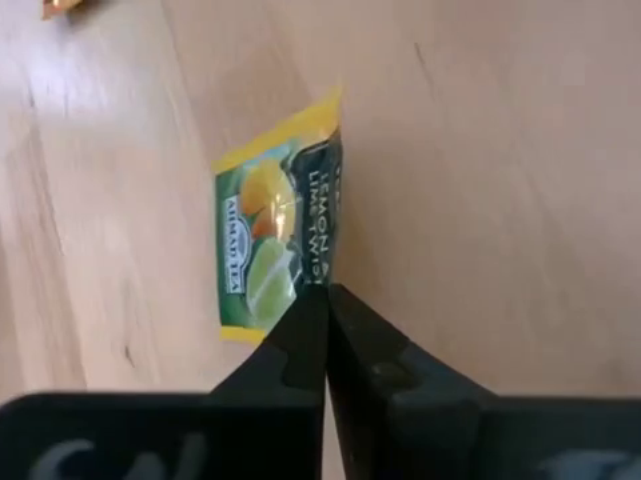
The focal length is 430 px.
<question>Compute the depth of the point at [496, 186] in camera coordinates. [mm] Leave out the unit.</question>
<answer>121</answer>
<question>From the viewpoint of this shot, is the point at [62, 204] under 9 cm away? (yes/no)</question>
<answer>no</answer>
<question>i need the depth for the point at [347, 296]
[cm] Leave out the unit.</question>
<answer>9.8</answer>
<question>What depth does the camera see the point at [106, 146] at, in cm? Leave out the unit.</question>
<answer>18.8</answer>
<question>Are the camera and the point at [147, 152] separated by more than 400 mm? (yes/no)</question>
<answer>no</answer>
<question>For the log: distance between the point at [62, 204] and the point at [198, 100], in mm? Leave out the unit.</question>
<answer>90</answer>
